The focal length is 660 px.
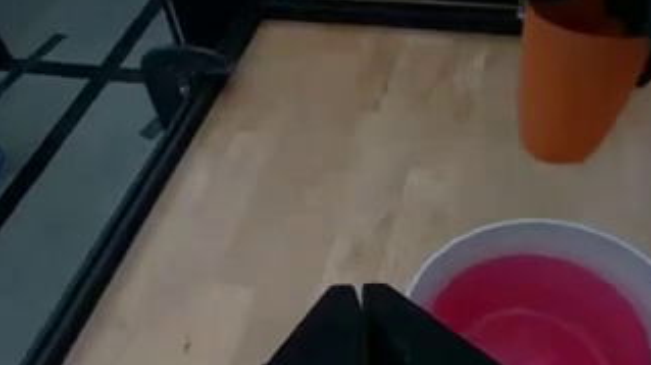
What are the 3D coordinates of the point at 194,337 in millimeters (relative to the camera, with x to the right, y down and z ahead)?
(-102, 121, 506)

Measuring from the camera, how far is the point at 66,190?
71.90 inches

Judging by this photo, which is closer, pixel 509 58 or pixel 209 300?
pixel 209 300

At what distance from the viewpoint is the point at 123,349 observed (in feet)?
1.654

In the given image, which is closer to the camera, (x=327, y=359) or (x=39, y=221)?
(x=327, y=359)

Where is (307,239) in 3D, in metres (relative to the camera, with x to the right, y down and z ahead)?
(-0.016, 0.049, 0.558)

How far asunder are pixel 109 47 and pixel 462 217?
2.038 m

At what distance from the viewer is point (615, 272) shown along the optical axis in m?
0.390

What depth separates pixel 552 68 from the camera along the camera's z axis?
1.346 ft

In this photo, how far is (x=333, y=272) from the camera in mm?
532

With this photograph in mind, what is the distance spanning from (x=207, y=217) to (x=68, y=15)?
2.224 m

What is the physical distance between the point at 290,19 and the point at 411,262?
1.225ft

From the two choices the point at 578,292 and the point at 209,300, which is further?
the point at 209,300

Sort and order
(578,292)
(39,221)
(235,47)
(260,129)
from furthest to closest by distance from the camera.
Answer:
(39,221), (235,47), (260,129), (578,292)

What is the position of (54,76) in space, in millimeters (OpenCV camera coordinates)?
(-934, -364, 2233)

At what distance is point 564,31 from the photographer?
38.4 centimetres

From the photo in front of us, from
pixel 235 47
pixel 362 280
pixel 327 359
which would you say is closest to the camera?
pixel 327 359

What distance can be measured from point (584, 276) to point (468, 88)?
0.301 meters

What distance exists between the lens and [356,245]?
548 millimetres

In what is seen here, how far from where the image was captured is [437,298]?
0.406 metres

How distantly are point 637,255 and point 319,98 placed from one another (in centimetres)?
37.4

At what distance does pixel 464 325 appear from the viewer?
0.425 metres

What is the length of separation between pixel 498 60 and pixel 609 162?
168 millimetres
